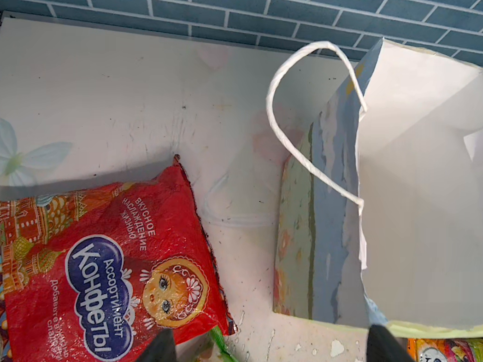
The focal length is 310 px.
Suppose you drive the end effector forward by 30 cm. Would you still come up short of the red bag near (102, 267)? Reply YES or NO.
NO.
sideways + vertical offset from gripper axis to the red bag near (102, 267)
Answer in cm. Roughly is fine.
Left 19 cm / down 17 cm.
